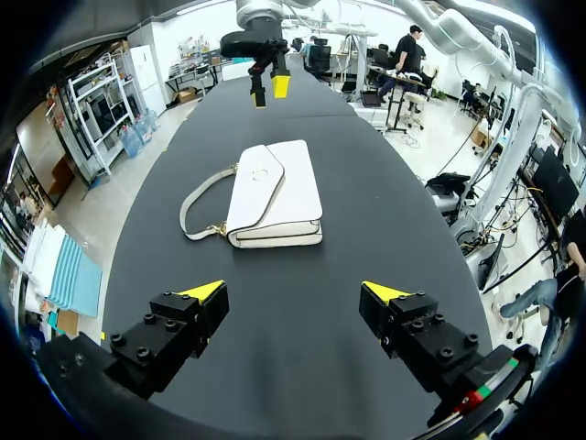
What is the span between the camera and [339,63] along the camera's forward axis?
360.9cm

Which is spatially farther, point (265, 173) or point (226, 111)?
point (226, 111)

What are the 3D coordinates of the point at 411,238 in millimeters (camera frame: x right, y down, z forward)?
(200, 35, 283)

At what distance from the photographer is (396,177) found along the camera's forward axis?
1.235 ft

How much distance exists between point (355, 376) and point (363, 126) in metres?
0.620

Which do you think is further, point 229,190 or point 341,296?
point 229,190

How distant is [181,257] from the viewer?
0.282m

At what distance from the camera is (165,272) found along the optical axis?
0.264m

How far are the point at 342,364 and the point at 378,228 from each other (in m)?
0.216

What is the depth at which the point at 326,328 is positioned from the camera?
0.698ft

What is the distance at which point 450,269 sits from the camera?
240 mm

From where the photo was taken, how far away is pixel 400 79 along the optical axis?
145.6cm

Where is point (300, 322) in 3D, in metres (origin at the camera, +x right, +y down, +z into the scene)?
(0.010, 0.131, 0.220)

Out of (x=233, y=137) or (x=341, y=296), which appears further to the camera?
(x=233, y=137)

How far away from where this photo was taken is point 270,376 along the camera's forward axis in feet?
0.578

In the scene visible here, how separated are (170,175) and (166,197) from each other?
0.087m

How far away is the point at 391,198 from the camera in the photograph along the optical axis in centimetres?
34.0

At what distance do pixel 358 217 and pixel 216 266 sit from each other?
24.2 centimetres

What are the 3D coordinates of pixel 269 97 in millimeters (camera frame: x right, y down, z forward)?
(-103, -535, 740)

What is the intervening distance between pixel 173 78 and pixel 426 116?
6.012 metres

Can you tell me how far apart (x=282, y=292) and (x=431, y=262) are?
243mm

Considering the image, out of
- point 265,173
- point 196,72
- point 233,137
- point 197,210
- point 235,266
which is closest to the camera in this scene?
point 235,266

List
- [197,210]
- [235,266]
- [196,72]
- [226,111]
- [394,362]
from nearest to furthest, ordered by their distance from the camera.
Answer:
[394,362]
[235,266]
[197,210]
[226,111]
[196,72]
